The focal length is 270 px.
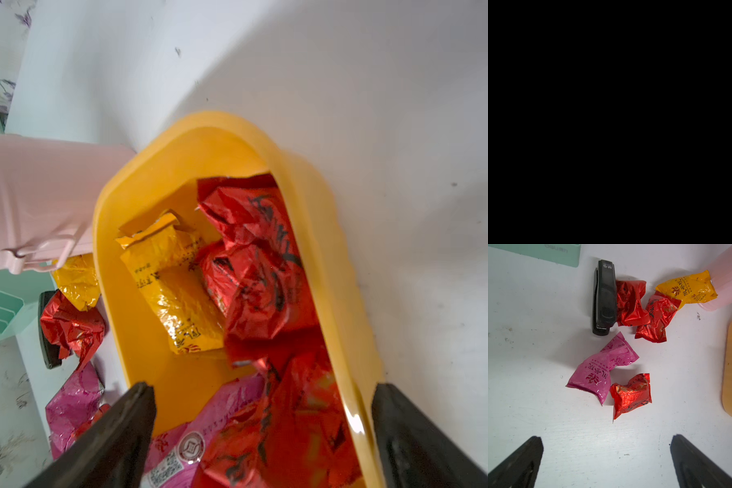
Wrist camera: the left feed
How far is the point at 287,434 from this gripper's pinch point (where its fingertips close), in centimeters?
2.9

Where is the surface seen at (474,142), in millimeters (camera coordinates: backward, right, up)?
(-107, 94, 39)

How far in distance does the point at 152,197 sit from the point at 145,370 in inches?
4.41

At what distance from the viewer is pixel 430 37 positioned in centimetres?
11.0

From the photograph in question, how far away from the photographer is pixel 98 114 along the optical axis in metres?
0.28

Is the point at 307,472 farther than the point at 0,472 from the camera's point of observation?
No

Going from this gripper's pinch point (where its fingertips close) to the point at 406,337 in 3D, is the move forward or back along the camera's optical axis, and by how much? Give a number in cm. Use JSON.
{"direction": "forward", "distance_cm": 4.0}

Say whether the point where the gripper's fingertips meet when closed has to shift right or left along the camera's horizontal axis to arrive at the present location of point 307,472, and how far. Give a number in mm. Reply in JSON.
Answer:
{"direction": "right", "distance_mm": 20}

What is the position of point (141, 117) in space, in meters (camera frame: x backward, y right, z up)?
(-0.239, -0.088, 0.102)

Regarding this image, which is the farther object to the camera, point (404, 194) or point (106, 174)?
point (106, 174)

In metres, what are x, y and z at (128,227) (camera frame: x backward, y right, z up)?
(-0.189, -0.078, 0.010)

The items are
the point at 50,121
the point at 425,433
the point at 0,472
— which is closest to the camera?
the point at 425,433

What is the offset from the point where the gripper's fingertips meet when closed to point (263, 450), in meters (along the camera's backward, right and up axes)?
(-0.010, 0.003, -0.024)

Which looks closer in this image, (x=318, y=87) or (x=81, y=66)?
(x=318, y=87)

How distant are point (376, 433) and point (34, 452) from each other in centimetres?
94.9

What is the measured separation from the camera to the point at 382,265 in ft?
0.45

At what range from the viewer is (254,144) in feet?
0.31

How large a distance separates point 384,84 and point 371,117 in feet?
0.04

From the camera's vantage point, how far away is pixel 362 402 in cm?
8.7

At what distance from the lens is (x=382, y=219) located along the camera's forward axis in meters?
0.13

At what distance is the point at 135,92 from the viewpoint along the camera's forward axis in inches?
9.39

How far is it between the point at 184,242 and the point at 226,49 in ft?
0.38

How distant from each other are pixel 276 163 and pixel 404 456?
87 mm

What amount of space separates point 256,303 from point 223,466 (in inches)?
2.49

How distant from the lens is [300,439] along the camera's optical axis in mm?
110

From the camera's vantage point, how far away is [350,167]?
0.14 meters

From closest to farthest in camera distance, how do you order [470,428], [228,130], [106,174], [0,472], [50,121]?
[228,130], [470,428], [106,174], [50,121], [0,472]
